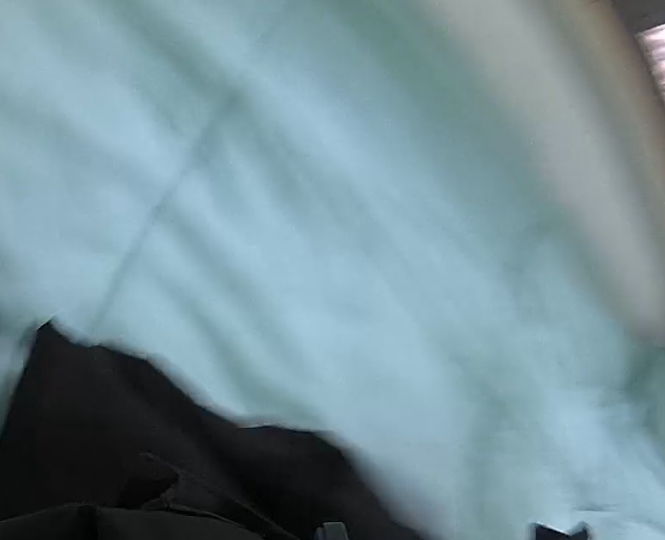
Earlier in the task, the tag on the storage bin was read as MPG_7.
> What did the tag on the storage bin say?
MPG_7
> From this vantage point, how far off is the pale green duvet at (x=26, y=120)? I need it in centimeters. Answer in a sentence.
The pale green duvet at (x=26, y=120) has a depth from the camera of 22.0 centimeters.
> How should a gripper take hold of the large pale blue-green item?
Gently pinch a loose fold
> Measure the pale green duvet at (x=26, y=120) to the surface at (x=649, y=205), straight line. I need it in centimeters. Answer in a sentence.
The distance separating the pale green duvet at (x=26, y=120) and the surface at (x=649, y=205) is roughly 73.5 centimeters.
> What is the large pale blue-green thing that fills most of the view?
It is a piece of soft, creased fabric that looks like bedding.
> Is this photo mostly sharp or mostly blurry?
Mostly blurry
